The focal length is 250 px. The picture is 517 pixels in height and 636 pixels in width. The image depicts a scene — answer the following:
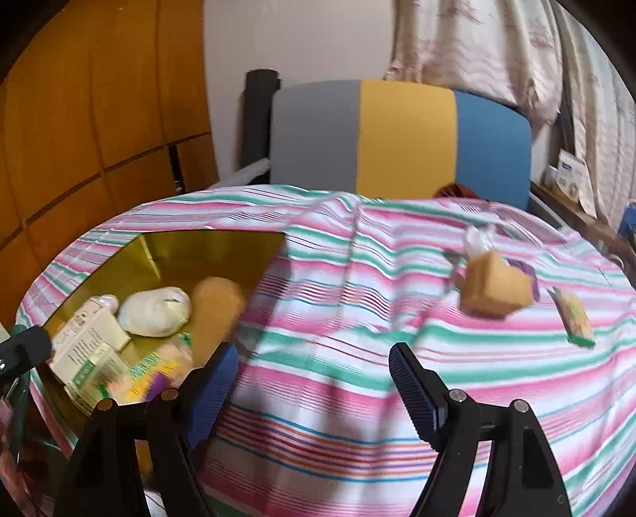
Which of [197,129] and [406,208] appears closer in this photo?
[406,208]

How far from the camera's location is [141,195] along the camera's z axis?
83.0 centimetres

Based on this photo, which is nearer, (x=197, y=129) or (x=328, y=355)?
(x=328, y=355)

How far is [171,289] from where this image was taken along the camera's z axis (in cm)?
22.1

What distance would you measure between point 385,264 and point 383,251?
29 mm

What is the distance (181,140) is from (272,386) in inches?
50.47

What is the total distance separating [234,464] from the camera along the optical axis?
0.12 meters

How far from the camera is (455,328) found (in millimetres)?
203

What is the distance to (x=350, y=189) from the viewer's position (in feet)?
2.94

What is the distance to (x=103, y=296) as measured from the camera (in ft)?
0.76

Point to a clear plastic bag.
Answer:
[477,239]

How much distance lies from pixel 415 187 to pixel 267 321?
2.685 feet

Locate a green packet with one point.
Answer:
(576, 318)

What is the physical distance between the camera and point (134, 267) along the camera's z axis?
0.33 meters

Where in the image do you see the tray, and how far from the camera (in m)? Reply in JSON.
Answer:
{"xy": [207, 251], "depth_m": 0.319}

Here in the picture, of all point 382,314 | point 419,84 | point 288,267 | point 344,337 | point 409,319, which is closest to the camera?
point 344,337

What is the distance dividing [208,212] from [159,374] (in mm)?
415

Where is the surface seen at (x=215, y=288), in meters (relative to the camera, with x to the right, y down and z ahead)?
(-0.074, 0.008, 0.177)

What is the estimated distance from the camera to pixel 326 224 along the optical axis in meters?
0.37

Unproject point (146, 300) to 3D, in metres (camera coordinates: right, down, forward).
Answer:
(-0.165, 0.023, 0.203)
